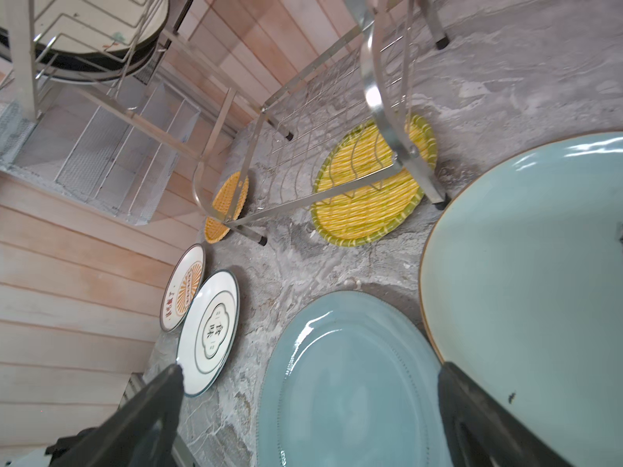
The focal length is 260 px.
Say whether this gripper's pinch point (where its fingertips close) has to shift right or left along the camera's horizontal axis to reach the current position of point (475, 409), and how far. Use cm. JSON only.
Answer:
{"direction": "right", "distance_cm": 4.8}

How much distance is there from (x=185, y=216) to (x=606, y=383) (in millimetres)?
857

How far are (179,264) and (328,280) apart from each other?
1.686 feet

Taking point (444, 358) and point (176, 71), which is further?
point (176, 71)

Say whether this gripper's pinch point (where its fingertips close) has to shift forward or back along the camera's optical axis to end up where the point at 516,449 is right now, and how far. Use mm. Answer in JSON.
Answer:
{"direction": "back", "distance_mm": 34}

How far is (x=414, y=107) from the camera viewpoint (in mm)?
345

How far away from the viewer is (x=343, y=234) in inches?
12.74

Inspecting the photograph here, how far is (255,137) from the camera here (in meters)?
0.490

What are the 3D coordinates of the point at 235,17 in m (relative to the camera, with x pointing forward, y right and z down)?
(0.558, -0.165, -0.439)

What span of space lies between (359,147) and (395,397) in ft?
0.937

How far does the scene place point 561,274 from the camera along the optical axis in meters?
0.187

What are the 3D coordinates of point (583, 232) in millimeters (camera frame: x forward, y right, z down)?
(188, 193, -1)

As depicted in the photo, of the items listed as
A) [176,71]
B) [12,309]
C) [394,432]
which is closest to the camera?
[394,432]

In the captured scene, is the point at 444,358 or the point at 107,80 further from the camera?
the point at 107,80

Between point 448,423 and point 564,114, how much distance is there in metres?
0.267

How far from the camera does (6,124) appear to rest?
0.498 meters

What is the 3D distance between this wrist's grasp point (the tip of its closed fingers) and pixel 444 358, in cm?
15.0

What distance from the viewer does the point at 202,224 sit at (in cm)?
74.8

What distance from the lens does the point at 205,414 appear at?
1.335 feet

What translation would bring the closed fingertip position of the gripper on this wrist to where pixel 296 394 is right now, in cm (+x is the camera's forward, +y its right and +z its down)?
(19.9, -1.5, 11.8)

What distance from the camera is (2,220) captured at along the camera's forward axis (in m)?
0.541

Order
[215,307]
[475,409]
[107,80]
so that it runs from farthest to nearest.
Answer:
[215,307] → [107,80] → [475,409]

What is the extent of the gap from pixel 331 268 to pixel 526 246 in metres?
0.200

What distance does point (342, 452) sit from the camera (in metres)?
0.238

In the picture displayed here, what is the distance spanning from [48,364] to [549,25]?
3.309 feet

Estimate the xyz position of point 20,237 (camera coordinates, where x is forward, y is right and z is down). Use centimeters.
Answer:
(55.9, -63.2, 0.7)

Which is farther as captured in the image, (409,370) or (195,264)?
(195,264)
